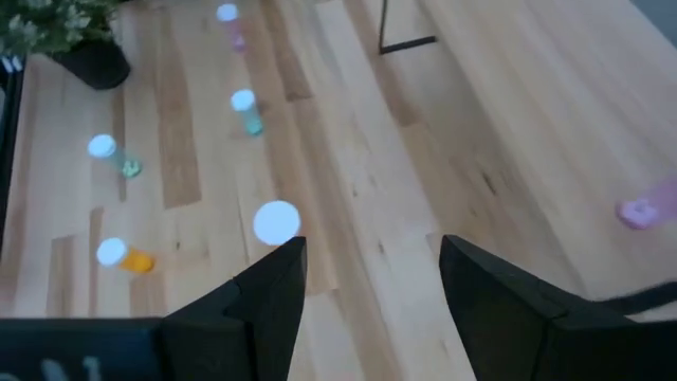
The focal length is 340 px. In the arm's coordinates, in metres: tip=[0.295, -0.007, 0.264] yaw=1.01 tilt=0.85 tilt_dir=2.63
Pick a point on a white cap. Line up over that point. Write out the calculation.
White cap: at (276, 218)
Going straight down, the gripper lands at: (366, 339)
Offset right in the picture: about -0.085 m
Offset up in the picture: about 0.102 m
Picture right, in the arm's axes = (cos(yaw), sin(yaw)) = (cos(1.01), sin(1.01)) = (0.532, 0.847)
Picture up, in the arm's axes = (-sin(yaw), cos(yaw)) = (-0.847, 0.532)
Move = offset right * picture right + offset up * picture up = -0.085 * (0.532, 0.847) + 0.102 * (-0.847, 0.532) = (-0.132, -0.018) m
Target = tip + move = (0.295, -0.007) + (-0.132, -0.018) = (0.163, -0.025) m
Distance to move = sqrt((-0.132)^2 + (-0.018)^2) = 0.133 m
Lined up before the move (within 0.02 m)? 0.133 >= 0.02, so no
